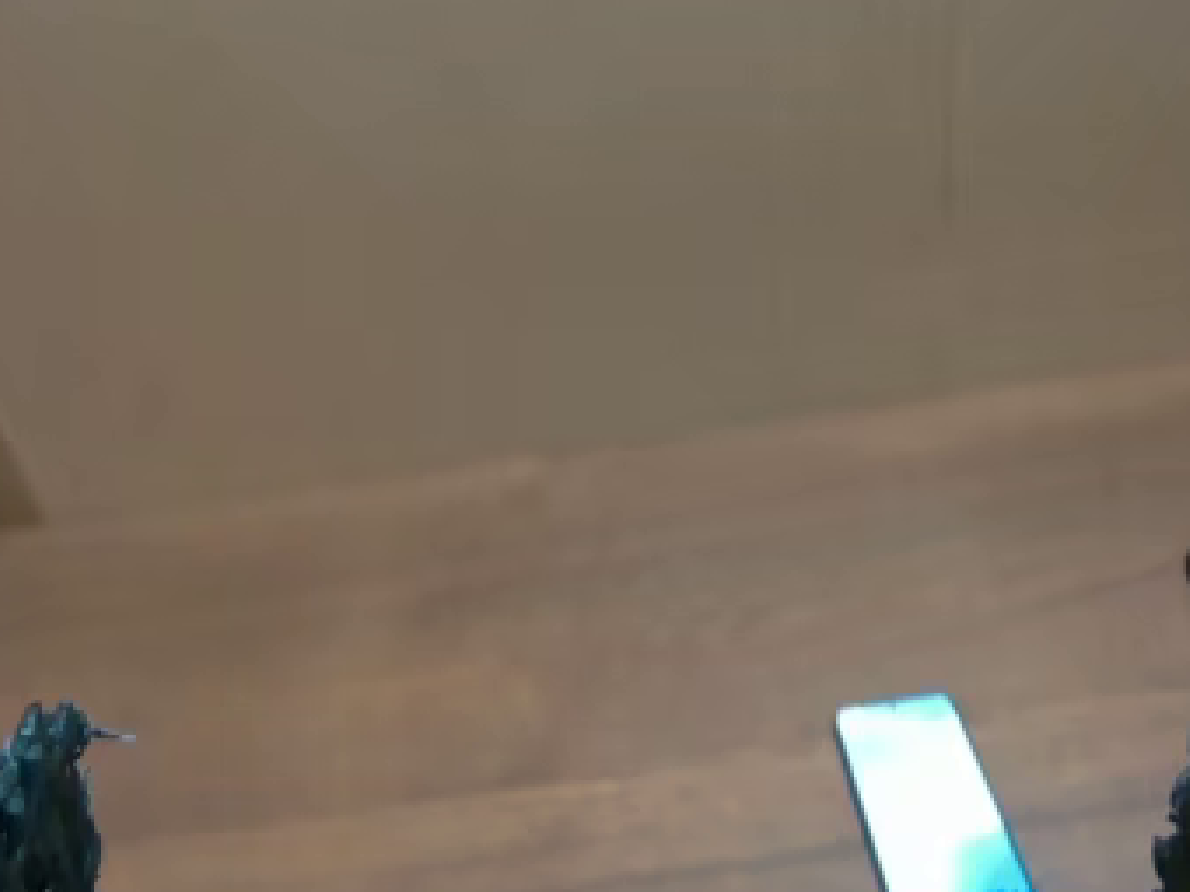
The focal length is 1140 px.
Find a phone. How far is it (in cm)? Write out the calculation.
Position in the image: (946, 858)
Edge pixels: (871, 839), (995, 801)
Span in the image = sqrt((995 - 871)^2 + (839 - 801)^2) = 130 px
True span ≈ 7.5 cm
Distance = focal length * true span / span in the image = 1140 * 7.5 / 130 = 65.8 cm
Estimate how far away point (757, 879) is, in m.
0.625
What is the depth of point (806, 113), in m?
0.900
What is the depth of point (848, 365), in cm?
101.3
